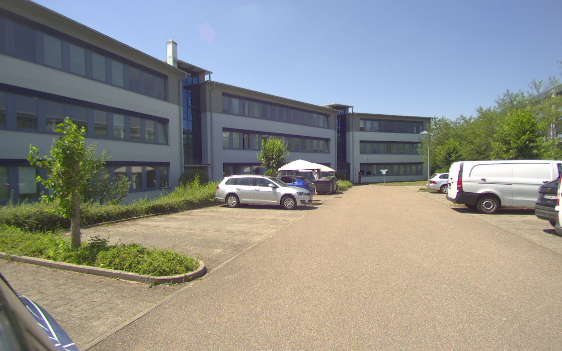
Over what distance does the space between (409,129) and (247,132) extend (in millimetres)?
29010

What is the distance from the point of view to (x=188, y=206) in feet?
41.0

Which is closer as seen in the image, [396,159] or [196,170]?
[196,170]

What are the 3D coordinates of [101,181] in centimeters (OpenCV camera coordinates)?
(-646, 24, 1075)

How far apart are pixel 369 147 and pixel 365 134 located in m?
2.04

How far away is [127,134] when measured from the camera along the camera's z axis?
18887 mm

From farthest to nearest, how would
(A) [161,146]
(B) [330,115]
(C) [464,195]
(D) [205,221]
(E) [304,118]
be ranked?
1. (B) [330,115]
2. (E) [304,118]
3. (A) [161,146]
4. (C) [464,195]
5. (D) [205,221]

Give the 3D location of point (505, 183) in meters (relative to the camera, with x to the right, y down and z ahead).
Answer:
(7.92, 0.29, 10.08)

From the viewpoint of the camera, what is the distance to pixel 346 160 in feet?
140

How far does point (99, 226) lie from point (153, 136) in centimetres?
1402

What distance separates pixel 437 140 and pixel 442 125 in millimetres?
2091

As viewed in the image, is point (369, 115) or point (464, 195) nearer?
point (464, 195)

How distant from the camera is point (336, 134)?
4031 centimetres

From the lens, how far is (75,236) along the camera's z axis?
683cm

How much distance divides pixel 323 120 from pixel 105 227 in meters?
33.4

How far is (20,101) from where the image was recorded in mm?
13493

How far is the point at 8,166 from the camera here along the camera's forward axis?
12986 millimetres

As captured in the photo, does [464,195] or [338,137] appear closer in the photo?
[464,195]

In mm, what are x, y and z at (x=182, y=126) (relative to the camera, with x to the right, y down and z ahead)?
(-7649, -3798, 23643)

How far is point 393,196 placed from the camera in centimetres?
1885

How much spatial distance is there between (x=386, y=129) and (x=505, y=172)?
35679 mm

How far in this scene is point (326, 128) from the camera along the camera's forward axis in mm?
38714

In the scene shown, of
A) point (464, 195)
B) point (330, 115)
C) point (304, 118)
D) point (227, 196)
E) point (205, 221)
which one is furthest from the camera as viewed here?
point (330, 115)
